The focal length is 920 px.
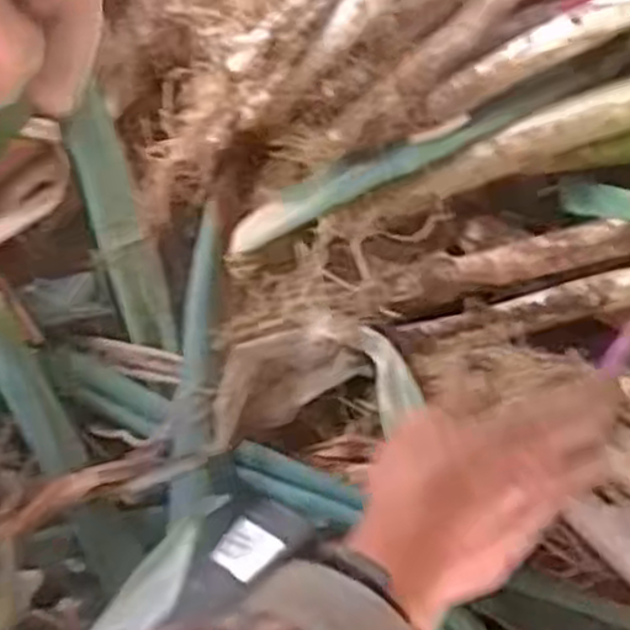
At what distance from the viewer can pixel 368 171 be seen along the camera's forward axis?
53.5 centimetres

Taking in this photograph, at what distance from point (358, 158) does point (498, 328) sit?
0.129 metres

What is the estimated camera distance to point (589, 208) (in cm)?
53.0

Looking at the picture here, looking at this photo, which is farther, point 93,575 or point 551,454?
point 93,575

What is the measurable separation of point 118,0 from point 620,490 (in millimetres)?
445

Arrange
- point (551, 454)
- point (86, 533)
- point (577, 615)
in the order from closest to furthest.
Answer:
1. point (551, 454)
2. point (577, 615)
3. point (86, 533)

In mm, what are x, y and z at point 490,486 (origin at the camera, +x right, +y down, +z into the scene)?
(73, 70, 383)

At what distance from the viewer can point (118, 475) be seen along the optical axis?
521mm

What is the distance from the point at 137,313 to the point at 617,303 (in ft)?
0.934

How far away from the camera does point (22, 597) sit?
0.493 meters

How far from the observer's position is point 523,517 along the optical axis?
406mm

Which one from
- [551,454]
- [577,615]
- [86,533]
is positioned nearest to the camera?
[551,454]

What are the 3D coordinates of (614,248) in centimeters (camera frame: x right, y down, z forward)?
(17.3, -3.8, 51.3)

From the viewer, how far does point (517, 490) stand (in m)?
0.392

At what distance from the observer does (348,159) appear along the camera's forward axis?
21.07 inches

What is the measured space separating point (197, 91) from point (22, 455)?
22.4 cm

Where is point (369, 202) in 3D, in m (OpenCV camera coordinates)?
(0.032, -0.066, 0.534)

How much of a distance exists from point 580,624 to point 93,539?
0.873 feet

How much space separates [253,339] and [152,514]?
11.0 centimetres

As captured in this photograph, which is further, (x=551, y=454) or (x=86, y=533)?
(x=86, y=533)

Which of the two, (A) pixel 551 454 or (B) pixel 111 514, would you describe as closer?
(A) pixel 551 454

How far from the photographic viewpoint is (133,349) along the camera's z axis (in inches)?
22.16

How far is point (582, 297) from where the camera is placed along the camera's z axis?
52.0cm
